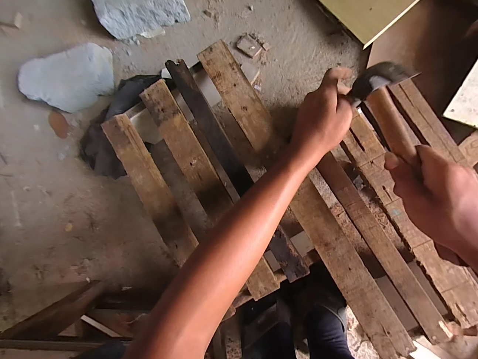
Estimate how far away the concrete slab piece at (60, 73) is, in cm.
53.9
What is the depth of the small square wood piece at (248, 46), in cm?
50.6
